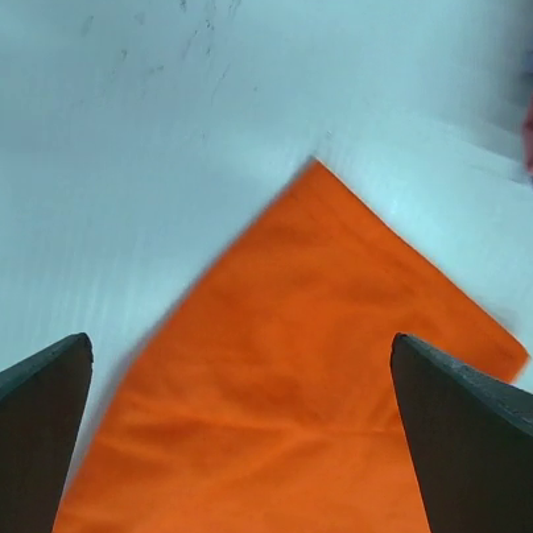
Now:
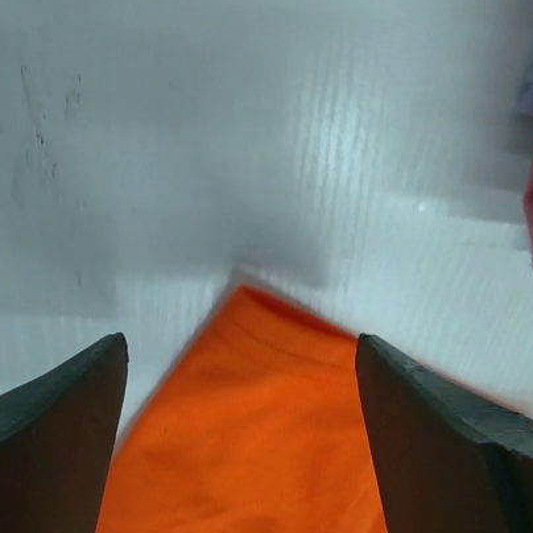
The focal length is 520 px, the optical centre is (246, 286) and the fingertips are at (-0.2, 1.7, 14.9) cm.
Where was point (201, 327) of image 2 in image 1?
[282, 189]
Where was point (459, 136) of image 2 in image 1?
[479, 82]
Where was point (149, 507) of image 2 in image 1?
[209, 339]
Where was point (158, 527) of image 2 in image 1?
[213, 358]
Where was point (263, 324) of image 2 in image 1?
[328, 193]
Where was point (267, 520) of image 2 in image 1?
[294, 382]
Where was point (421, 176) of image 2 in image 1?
[450, 107]
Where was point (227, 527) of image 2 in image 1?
[262, 378]
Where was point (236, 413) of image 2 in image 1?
[291, 272]
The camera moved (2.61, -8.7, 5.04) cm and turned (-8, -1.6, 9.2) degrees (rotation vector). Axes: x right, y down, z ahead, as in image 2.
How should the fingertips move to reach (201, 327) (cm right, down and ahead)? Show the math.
Match in image 1: (282, 189)
Lens distortion: small
Without the rotation = (282, 189) rotated by (8, 1.6, -9.2) degrees = (276, 105)
Shift in y = 105 - 327 = -222 px
Pixels from centre = 105 - 286 = -181 px
Depth = (focal length * move down - pixels from centre * move ahead) / shift = (520 * (-8.7) - (-181) * 5.04) / (-222) = (-4524 - (-912.24)) / (-222) = -3611.76 / (-222) = 16.3 cm
Right of the camera = (x - centre x) * depth / focal length = (201 - 246) * 16.3 / 520 = -1.4 cm
Down from the camera = (y - centre y) * depth / focal length = (327 - 286) * 16.3 / 520 = 1.3 cm
Offset = (right, down, depth) - fingertips = (-1.4, 1.3, 16.3) - (-0.2, 1.7, 14.9) = (-1.2, -0.4, 1.4) cm
If I closed now, would that point be between the fingertips? maybe
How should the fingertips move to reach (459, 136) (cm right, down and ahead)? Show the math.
Match in image 1: (479, 82)
Lens distortion: small
Without the rotation = (479, 82) rotated by (8, 1.6, -9.2) degrees = (470, -51)
Shift in y = -51 - 136 = -187 px
Pixels from centre = -51 - 286 = -337 px
Depth = (focal length * move down - pixels from centre * move ahead) / shift = (520 * (-8.7) - (-337) * 5.04) / (-187) = (-4524 - (-1698.48)) / (-187) = -2825.52 / (-187) = 15.1 cm
Right of the camera = (x - centre x) * depth / focal length = (459 - 246) * 15.1 / 520 = 6.2 cm
Down from the camera = (y - centre y) * depth / focal length = (136 - 286) * 15.1 / 520 = -4.4 cm
Offset = (right, down, depth) - fingertips = (6.2, -4.4, 15.1) - (-0.2, 1.7, 14.9) = (6.4, -6.1, 0.2) cm
If I closed now, would that point be between the fingertips? no
